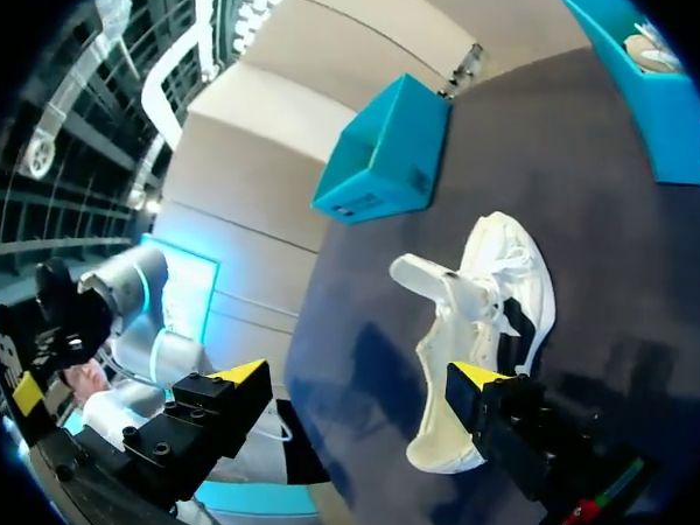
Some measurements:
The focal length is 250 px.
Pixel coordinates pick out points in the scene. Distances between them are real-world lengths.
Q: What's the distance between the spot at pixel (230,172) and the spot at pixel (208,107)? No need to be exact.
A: 54 centimetres
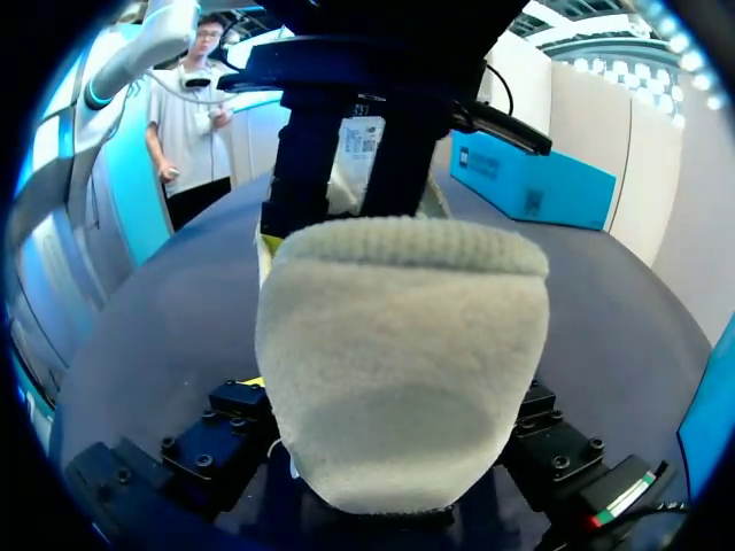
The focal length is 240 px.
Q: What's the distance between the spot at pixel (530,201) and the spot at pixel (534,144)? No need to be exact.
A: 35 centimetres
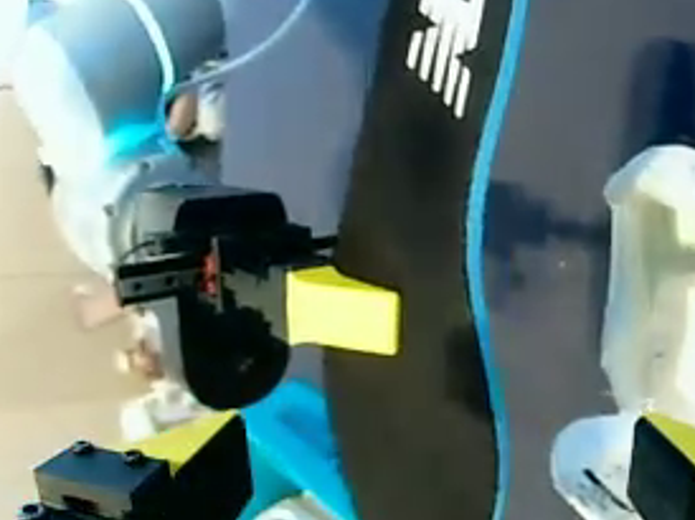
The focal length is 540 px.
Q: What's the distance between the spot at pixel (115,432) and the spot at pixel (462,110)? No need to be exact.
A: 268 centimetres
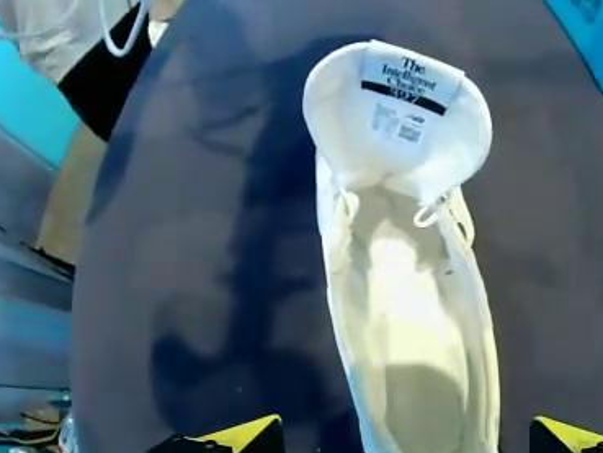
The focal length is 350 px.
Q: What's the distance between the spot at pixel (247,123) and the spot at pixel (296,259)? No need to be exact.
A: 17 centimetres
